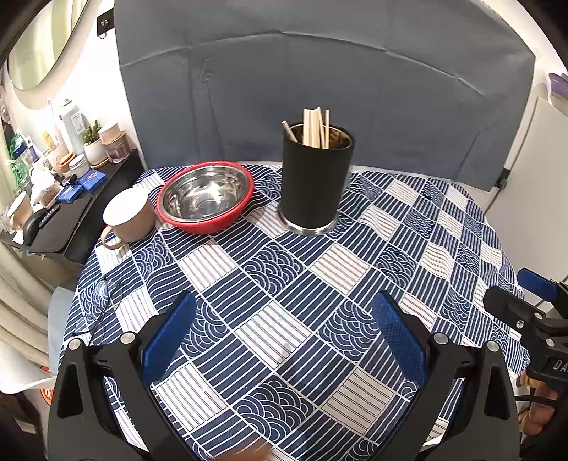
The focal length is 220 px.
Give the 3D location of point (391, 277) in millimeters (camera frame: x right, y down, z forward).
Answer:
(182, 78, 329)

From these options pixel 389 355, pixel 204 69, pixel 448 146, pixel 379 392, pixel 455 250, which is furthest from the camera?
pixel 448 146

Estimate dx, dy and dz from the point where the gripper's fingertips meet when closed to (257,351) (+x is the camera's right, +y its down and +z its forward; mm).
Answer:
(-33, 121, 120)

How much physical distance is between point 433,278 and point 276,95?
0.48 metres

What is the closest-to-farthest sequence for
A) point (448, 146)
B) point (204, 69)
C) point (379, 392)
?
point (379, 392) < point (204, 69) < point (448, 146)

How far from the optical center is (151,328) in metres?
0.07

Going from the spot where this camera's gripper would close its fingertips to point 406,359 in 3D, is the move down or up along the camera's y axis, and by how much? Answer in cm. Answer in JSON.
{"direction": "down", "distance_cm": 1.8}

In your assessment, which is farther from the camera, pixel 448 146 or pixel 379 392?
pixel 448 146

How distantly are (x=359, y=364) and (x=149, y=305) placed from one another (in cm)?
31.5

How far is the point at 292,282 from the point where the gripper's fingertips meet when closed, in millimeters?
196

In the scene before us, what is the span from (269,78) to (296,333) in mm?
459

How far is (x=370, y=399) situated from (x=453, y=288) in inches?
10.14

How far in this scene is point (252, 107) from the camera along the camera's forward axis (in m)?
0.42

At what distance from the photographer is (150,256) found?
33.3 centimetres

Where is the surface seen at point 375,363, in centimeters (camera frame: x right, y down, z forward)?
(12.5, 18.0, 23.7)

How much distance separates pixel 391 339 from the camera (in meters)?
0.09

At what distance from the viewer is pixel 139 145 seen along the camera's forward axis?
1.523 ft

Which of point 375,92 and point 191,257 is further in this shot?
point 375,92

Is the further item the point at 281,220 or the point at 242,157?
the point at 242,157

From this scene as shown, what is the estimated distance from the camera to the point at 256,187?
1.529ft

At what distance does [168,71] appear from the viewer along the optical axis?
32.9cm

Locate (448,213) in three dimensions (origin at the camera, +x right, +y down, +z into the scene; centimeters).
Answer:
(43.0, -4.5, 44.9)

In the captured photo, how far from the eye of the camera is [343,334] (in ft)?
0.88

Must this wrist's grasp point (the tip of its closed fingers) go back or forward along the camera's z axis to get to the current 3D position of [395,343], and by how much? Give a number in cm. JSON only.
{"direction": "back", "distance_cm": 4.9}

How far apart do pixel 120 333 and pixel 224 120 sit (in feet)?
1.53

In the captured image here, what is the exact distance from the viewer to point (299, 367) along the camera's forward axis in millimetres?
238

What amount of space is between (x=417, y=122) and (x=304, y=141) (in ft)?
1.08
